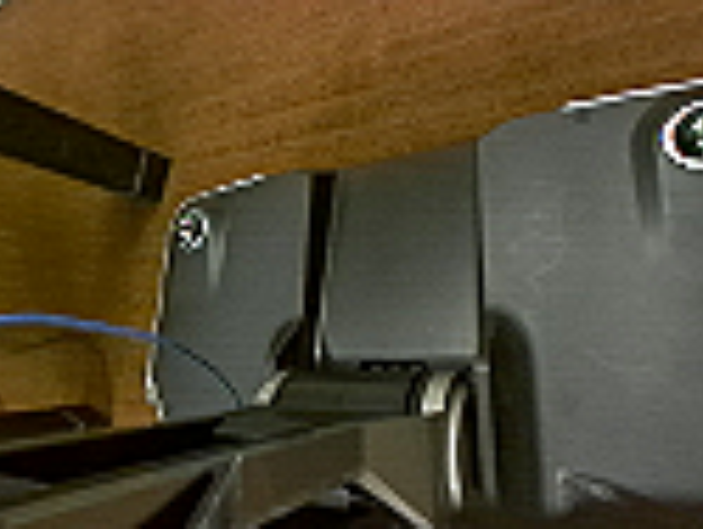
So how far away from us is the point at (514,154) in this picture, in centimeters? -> Depth: 47.4 centimeters.
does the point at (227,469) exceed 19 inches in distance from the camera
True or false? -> False
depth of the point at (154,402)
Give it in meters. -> 0.630 meters or so.
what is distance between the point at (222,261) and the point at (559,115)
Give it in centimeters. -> Around 40.3 centimeters, point to point.
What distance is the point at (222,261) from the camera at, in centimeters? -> About 62.4 centimeters from the camera.
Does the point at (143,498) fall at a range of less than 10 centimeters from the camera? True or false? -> False
